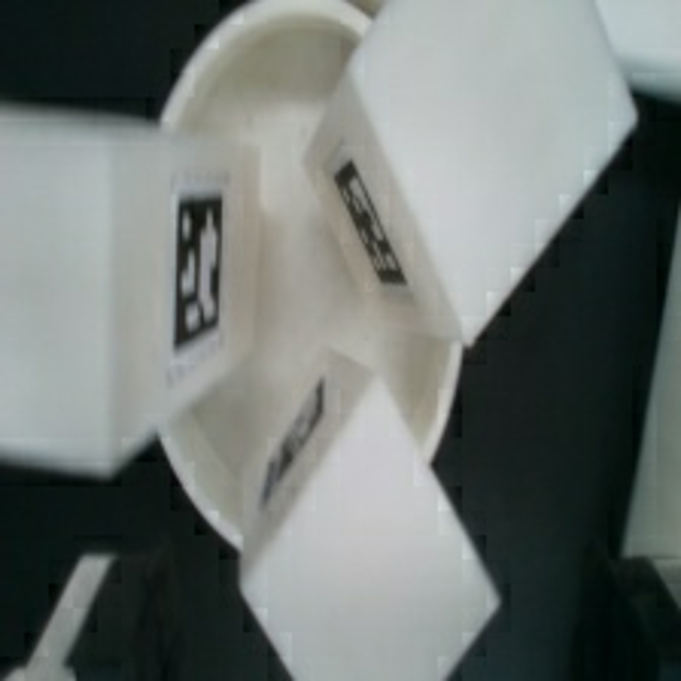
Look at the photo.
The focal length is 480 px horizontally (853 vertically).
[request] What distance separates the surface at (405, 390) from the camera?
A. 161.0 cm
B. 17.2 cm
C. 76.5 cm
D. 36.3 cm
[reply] B
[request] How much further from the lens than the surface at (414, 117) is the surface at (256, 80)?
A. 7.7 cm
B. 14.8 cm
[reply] A
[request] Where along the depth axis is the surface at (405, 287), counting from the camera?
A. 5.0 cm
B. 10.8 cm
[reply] B
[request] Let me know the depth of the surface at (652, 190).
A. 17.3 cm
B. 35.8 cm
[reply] A
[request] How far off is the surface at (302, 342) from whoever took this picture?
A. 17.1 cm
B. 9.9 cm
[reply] A
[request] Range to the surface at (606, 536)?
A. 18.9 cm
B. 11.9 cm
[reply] A
